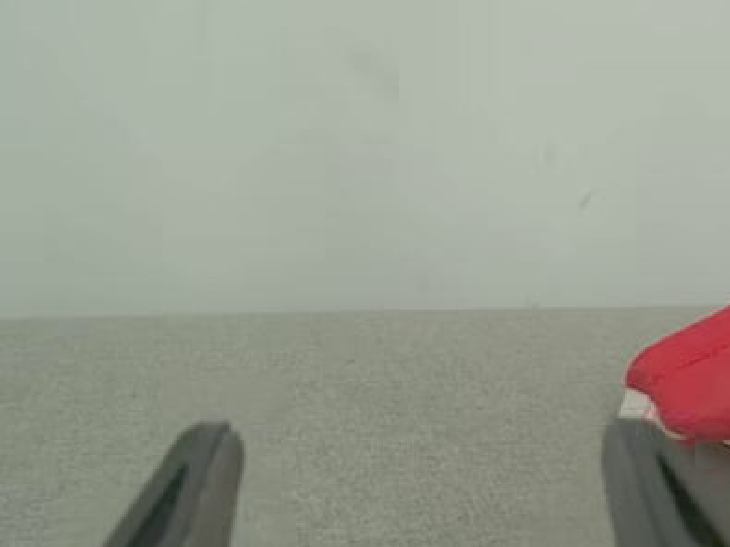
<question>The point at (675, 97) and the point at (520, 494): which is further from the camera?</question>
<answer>the point at (675, 97)</answer>
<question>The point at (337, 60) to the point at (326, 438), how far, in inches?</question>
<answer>13.3 in</answer>
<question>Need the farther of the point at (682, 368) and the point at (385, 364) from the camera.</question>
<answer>the point at (385, 364)</answer>
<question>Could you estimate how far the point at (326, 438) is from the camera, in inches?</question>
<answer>12.0 in</answer>
